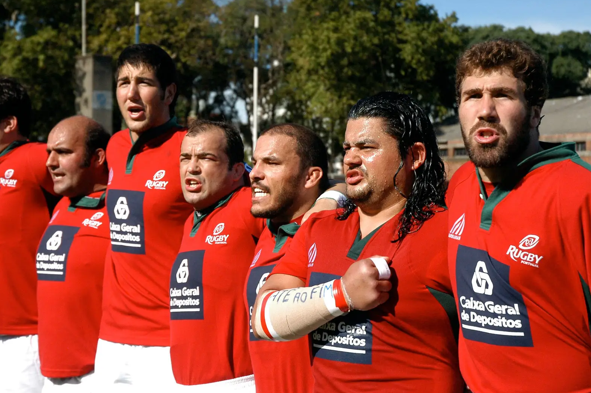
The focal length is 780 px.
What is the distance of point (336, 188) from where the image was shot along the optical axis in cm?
393

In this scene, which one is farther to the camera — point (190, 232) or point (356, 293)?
point (190, 232)

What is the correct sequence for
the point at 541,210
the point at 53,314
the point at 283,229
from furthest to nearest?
the point at 53,314 → the point at 283,229 → the point at 541,210

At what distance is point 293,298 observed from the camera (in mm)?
3014

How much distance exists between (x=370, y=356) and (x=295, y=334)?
0.30m

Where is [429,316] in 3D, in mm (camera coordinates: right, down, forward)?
(508, 452, 2980)

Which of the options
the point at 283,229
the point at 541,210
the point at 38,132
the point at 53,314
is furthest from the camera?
the point at 38,132

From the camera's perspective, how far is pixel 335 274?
3100 millimetres

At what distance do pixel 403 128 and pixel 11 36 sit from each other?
94.1 ft

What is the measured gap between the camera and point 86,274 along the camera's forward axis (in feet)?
17.5

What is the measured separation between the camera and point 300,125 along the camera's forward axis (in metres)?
4.33

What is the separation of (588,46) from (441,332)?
153 ft

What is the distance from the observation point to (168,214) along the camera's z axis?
190 inches

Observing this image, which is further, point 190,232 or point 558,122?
point 558,122

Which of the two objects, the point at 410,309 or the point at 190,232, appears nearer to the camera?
the point at 410,309

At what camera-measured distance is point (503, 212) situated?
2.81 meters

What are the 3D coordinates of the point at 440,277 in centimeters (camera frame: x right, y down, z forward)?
(56, 31, 301)

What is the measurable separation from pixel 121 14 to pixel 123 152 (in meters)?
28.6

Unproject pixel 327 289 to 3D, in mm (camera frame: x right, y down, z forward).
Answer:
(120, 344, 2906)

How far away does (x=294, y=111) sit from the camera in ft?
143

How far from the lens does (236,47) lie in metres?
43.5

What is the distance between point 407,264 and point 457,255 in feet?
0.63

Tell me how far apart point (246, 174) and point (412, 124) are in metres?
1.86
